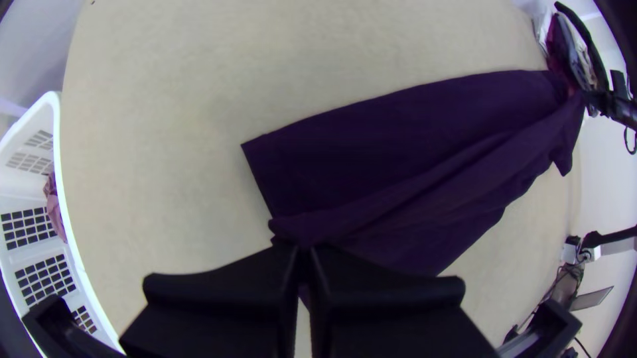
Find the distance between point <280, 140> and the camera. Reply in plain English. Looking through the camera, point <280, 140> is about 166 mm away.
As seen in the photo, which lies farther from the camera: point <332, 184> or point <468, 290>? Reply in plain English. Between point <468, 290> and point <332, 184>, the one that lies farther from the camera is point <468, 290>.
What's the depth of point <421, 205> in this frame? Reply in plain English. In camera coordinates, point <421, 205> has a depth of 184 mm.
In this picture, how far from the camera is point <182, 142>? Reply in plain English. The photo places point <182, 142> at a depth of 155 mm.
From where this photo was taken, how far away is point <186, 240>? Reply in plain English. Point <186, 240> lies at roughly 158 mm from the camera.
What's the 3D distance point <421, 205> to point <468, 290>? Reply in plain English. Measured point to point, point <421, 205> and point <468, 290> are 153 mm apart.
Looking at this photo, what's the depth of point <335, 38>? Reply in plain English. Looking through the camera, point <335, 38> is about 168 mm away.
